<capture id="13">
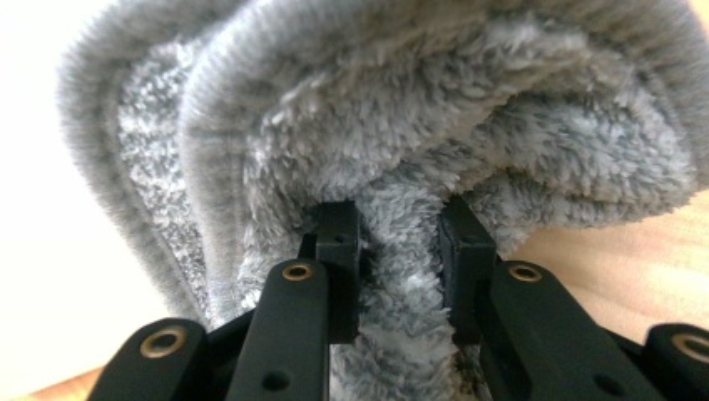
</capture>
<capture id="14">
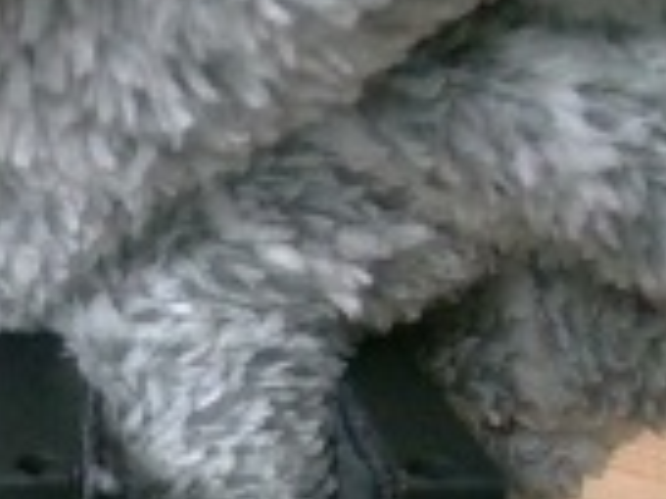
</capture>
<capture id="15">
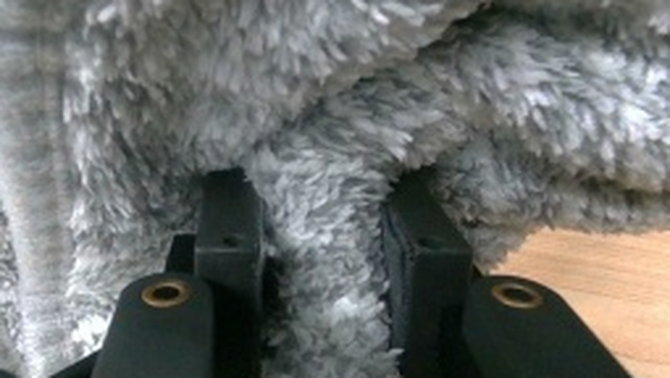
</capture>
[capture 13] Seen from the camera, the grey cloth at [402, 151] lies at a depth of 8.2 cm.
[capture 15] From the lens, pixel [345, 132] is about 8.9 cm away.
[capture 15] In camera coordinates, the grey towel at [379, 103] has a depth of 8.9 cm.
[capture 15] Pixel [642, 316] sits 19.4 cm from the camera.
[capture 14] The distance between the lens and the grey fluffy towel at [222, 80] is 7.9 cm.
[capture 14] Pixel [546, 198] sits 8.6 cm from the camera.
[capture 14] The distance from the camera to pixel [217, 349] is 8.6 cm.
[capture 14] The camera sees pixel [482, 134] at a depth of 8.5 cm.
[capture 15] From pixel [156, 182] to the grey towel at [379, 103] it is 3.7 cm.
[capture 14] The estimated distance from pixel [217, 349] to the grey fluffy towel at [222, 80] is 2.2 cm.
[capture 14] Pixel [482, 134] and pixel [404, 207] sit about 0.8 cm from each other.
